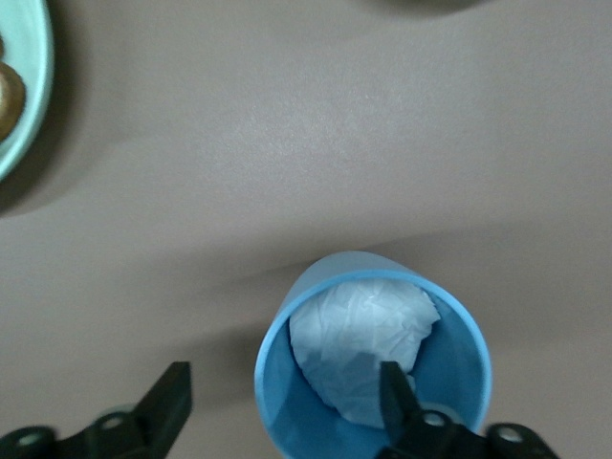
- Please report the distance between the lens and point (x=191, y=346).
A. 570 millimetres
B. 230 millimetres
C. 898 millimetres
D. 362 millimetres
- B
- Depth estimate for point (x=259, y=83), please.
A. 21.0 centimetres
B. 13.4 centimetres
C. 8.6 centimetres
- A
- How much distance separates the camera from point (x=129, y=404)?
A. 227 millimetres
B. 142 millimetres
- A
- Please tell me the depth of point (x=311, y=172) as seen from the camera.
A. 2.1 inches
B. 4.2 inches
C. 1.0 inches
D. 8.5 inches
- D
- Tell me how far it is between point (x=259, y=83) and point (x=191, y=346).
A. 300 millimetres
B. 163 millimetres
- B
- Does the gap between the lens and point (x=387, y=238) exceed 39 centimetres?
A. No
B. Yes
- A
